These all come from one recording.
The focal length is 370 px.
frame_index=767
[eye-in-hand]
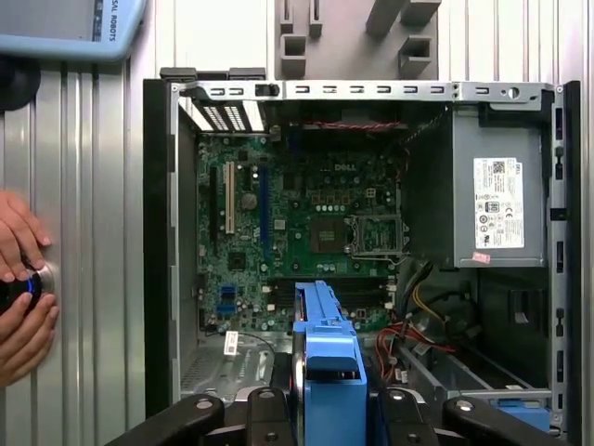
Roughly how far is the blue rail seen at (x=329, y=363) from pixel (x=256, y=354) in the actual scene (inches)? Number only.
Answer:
12.8
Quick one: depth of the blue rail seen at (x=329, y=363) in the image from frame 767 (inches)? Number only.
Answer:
4.9
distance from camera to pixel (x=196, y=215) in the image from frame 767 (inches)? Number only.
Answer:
17.6
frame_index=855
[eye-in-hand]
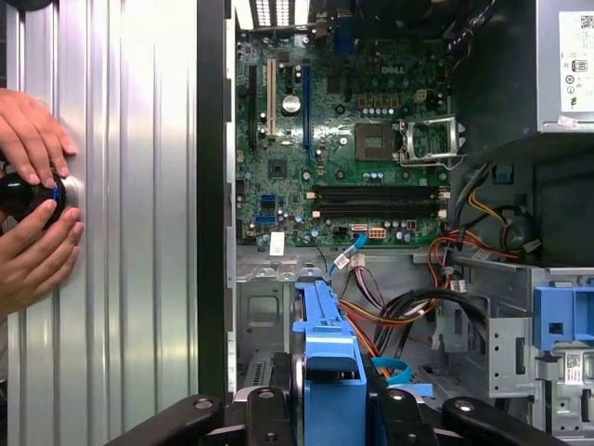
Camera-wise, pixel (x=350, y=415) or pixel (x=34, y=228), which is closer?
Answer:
pixel (x=350, y=415)
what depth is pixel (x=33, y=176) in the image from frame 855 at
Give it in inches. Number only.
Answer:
15.0
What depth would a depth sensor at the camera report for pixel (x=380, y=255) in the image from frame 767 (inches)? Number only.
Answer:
17.8
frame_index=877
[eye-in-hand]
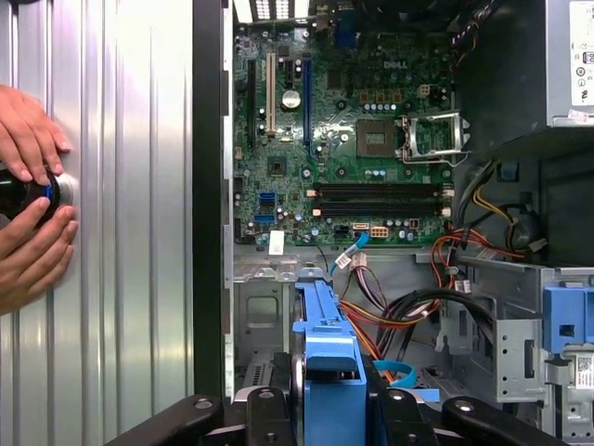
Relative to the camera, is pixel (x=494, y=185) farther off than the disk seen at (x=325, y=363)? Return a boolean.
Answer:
true
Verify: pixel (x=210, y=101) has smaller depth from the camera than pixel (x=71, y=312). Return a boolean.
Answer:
true
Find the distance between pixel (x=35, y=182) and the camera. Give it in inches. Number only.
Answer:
15.0
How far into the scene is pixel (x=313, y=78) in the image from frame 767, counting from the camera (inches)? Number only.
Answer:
18.2
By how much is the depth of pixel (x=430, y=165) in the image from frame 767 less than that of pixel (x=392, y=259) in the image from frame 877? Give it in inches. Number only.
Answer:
2.2
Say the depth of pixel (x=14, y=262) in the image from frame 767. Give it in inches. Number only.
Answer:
16.6
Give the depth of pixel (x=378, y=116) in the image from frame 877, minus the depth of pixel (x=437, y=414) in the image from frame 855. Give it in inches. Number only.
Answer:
11.8
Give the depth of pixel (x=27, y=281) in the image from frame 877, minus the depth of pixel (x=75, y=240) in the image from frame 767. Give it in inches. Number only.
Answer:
-3.0
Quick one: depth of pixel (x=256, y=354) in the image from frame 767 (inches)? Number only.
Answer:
16.8
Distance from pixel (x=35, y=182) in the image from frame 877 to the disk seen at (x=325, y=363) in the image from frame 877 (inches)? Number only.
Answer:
15.5
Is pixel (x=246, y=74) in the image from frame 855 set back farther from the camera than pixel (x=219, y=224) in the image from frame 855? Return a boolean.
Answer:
true
